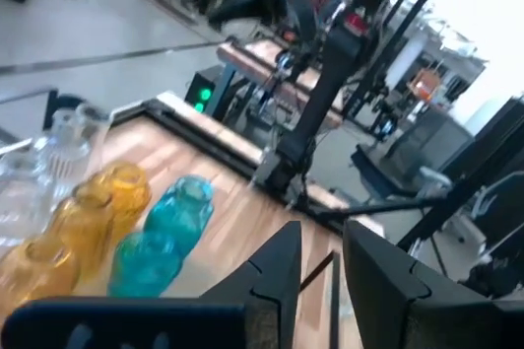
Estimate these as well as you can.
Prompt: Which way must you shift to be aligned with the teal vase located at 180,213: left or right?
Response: Left for the teal vase located at 180,213.

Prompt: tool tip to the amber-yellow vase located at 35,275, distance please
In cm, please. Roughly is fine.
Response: Something like 28cm.

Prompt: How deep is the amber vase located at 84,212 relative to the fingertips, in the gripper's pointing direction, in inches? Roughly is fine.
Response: Approximately 7in.

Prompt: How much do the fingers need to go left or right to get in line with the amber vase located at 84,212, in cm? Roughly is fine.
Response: About 22cm left.

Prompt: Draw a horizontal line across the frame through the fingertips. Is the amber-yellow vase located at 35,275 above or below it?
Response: In the frame, the amber-yellow vase located at 35,275 is below the fingertips.

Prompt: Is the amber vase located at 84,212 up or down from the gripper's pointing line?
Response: Move the gripper down.

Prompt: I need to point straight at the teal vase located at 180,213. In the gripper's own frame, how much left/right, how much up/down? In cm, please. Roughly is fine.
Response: Move 15cm left and 11cm down.

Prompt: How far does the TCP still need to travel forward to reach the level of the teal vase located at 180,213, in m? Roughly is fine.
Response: 0.24m from the fingertips.

